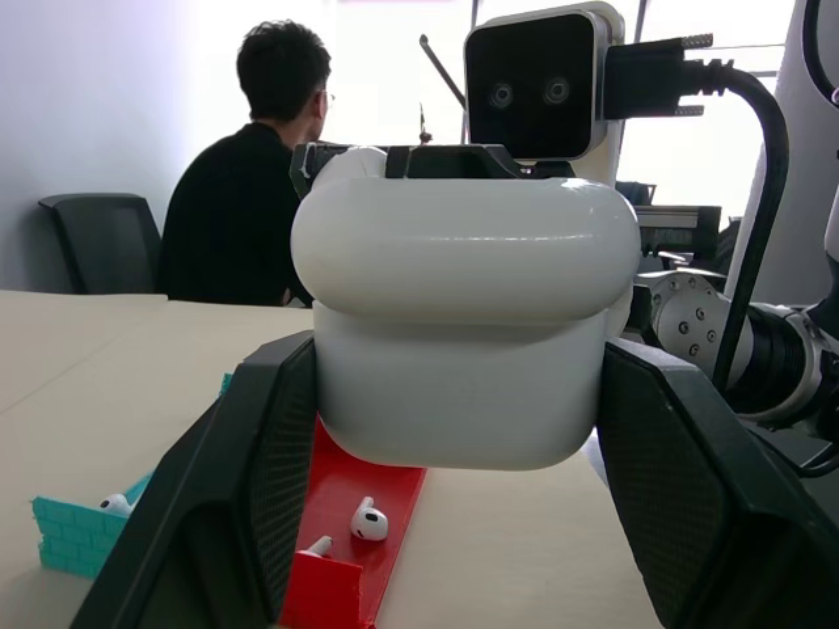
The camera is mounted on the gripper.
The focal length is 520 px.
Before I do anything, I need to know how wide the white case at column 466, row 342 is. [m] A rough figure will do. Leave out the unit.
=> 0.05
